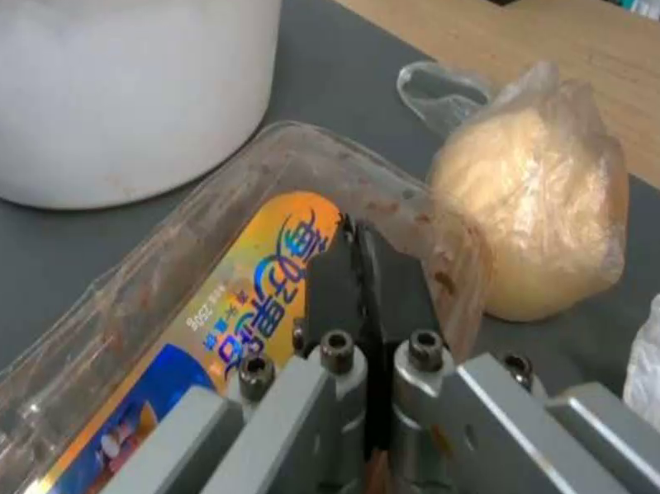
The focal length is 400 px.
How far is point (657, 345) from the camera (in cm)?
13.0
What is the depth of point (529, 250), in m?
0.15
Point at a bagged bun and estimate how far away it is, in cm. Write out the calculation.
Location: (534, 204)
Edges: (478, 223), (623, 151)
Apparent size = √((623 - 478)² + (223 - 151)²) = 162 px
Real size ≈ 6.5 cm
Distance from the camera = focal length · real size / apparent size = 400 · 6.5 / 162 = 16.0 cm
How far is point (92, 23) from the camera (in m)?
0.15
